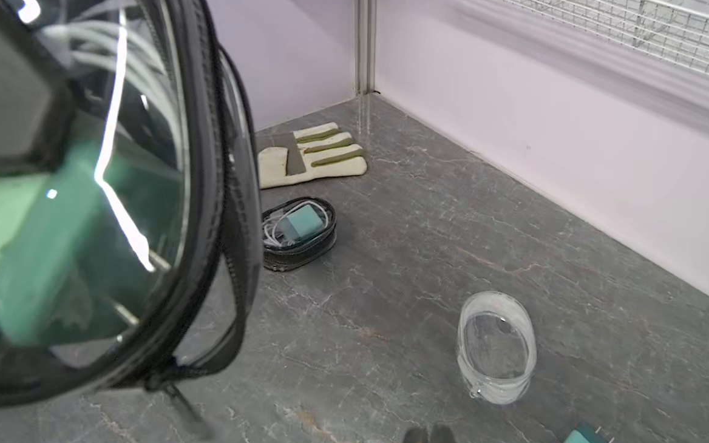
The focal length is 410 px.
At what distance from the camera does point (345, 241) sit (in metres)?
0.546

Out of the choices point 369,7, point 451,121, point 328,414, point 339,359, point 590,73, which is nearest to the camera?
point 328,414

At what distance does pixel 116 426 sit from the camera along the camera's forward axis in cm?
38.8

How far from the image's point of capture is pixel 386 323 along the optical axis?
450mm

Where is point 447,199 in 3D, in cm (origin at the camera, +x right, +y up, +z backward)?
(14.6, 3.1, -60.8)

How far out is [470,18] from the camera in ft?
2.114

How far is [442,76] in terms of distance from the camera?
2.388 ft

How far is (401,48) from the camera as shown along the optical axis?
787mm

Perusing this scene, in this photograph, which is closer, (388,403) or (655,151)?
(388,403)

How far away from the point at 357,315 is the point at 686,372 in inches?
14.44

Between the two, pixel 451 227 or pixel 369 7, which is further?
pixel 369 7

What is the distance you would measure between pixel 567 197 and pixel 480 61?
0.834ft

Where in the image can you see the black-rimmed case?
(58,221)

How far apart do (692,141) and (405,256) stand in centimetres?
38.1

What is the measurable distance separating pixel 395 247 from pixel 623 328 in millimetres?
292

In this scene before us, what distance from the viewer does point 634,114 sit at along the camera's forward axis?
1.597 feet

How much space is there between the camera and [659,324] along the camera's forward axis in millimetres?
436

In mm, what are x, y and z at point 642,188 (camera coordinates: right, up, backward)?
(400, 43, -506)
